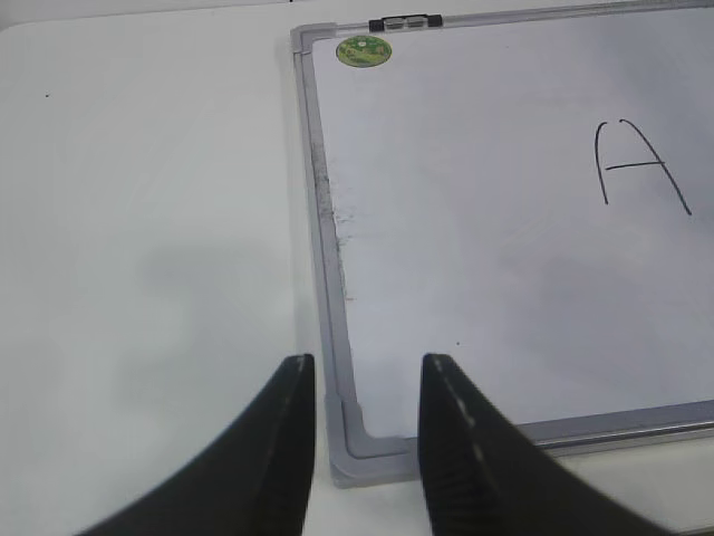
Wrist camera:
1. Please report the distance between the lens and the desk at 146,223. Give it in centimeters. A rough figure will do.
41
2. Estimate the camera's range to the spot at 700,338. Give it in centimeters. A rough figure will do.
33
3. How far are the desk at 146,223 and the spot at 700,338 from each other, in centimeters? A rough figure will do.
38
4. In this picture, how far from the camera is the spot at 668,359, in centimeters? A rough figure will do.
33
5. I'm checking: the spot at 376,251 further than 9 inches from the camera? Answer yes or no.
Yes
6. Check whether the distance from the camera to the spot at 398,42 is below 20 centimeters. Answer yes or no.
No
